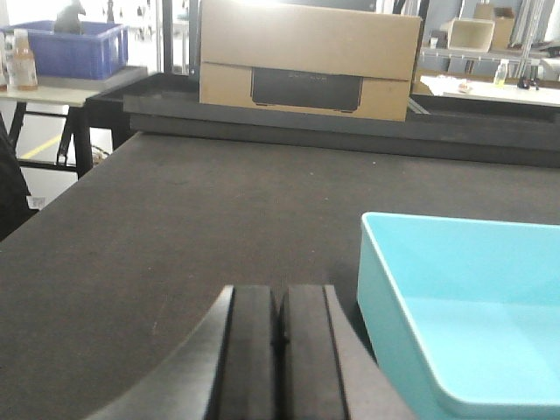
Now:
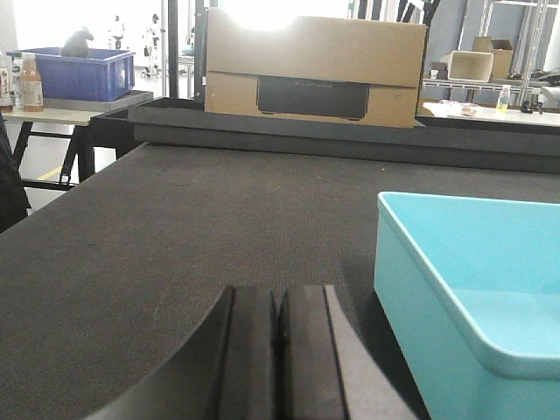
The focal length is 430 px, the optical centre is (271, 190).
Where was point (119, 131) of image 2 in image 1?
[114, 112]
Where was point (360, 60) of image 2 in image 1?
[354, 53]
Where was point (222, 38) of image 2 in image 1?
[217, 29]
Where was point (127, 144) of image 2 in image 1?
[122, 125]
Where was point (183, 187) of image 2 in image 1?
[179, 185]
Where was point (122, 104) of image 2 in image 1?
[116, 82]
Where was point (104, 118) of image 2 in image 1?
[99, 99]
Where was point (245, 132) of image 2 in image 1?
[239, 123]
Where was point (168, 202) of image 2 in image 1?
[164, 203]
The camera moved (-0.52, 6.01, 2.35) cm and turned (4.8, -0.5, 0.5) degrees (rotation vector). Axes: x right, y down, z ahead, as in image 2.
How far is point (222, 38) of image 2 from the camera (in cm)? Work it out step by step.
Same point in image 1: (217, 29)
Lens distortion: small
Corrected for the turn = (217, 29) rotated by (-4.8, 0.5, -0.5) degrees = (221, 70)
Shift in y = 70 - 38 = 32 px
Pixels from centre = 70 - 190 = -120 px
Depth = (focal length * move down - pixels from centre * move ahead) / shift = (430 * 6.01 - (-120) * 2.35) / 32 = (2584.3 - (-282)) / 32 = 2866.3 / 32 = 89.6 cm
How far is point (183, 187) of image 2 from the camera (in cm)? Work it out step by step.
Same point in image 1: (179, 185)
Lens distortion: small
Corrected for the turn = (179, 185) rotated by (-4.8, 0.5, -0.5) degrees = (183, 222)
Shift in y = 222 - 187 = 35 px
Pixels from centre = 222 - 190 = 32 px
Depth = (focal length * move down - pixels from centre * move ahead) / shift = (430 * 6.01 - 32 * 2.35) / 35 = (2584.3 - 75.2) / 35 = 2509.1 / 35 = 71.7 cm
